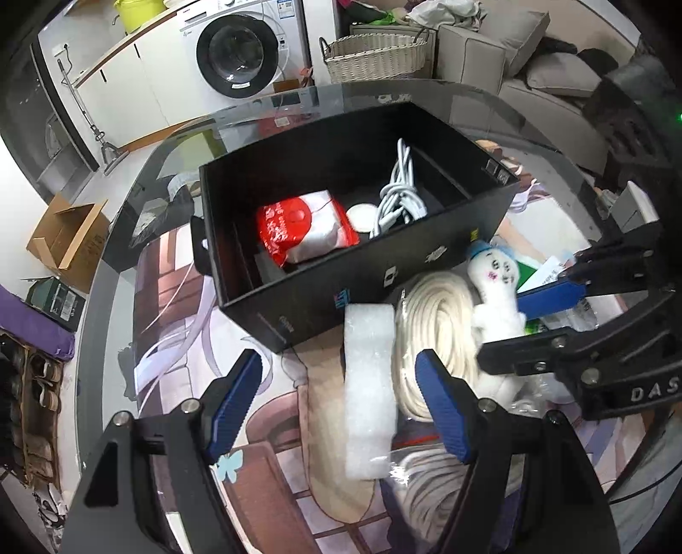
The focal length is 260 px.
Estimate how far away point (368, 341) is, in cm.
11.8
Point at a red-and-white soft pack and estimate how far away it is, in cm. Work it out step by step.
Position in the image: (301, 227)
Opposite edges: (261, 240), (345, 214)
Span in the image = √((345 - 261)² + (240 - 214)²) = 88 px
Real span ≈ 6.3 cm
Distance = focal length × real span / span in the image = 260 × 6.3 / 88 = 18.6 cm
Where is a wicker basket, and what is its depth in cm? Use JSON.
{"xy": [346, 60], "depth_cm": 68.9}
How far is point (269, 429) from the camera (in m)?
0.135
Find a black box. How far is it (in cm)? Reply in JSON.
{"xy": [344, 154], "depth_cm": 18.8}
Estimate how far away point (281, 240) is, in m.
0.169
